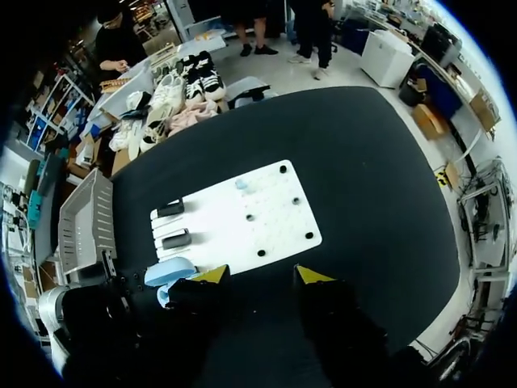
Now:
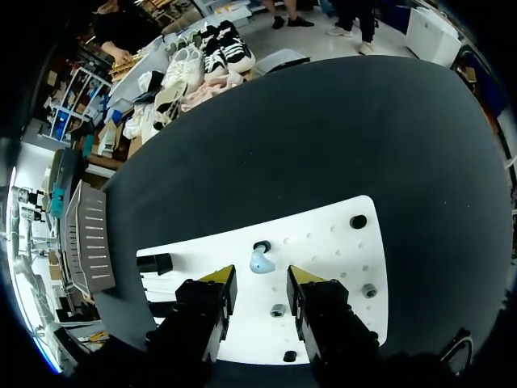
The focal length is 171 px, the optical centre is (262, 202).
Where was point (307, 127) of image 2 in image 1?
[258, 134]
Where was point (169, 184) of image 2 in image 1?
[180, 166]
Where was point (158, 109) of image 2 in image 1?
[150, 125]
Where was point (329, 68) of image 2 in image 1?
[273, 103]
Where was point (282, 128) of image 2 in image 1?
[246, 136]
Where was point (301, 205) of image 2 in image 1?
[256, 168]
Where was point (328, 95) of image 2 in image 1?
[270, 118]
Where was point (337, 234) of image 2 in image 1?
[274, 177]
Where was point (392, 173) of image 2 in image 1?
[301, 151]
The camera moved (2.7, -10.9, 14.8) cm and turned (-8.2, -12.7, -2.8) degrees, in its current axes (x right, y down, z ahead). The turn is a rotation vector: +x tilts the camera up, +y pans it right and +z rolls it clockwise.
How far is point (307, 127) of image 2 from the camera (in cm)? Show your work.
In image 1: (258, 134)
Lens distortion: too large to triangulate
Estimated depth ≈ 15.3 cm
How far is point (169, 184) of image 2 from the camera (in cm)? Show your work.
In image 1: (180, 166)
Lens distortion: too large to triangulate
Estimated depth ≈ 19.7 cm
